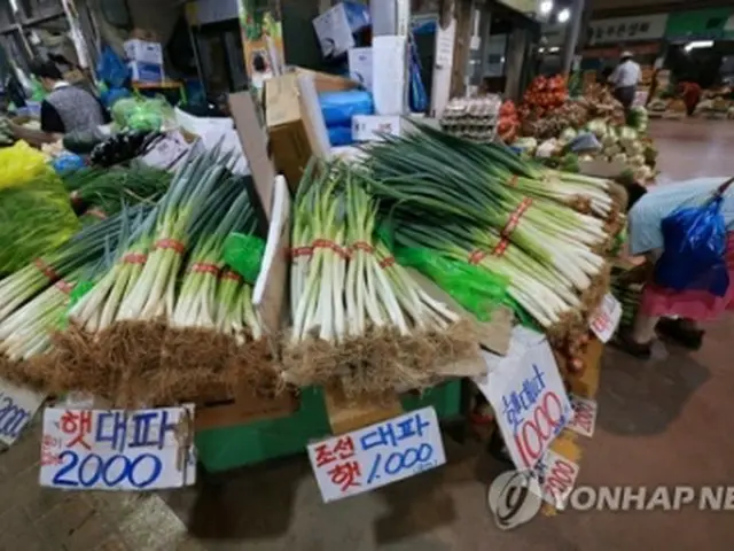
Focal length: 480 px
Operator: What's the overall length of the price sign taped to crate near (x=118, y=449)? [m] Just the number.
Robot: 0.33
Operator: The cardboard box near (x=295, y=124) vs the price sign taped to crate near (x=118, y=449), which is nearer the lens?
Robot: price sign taped to crate
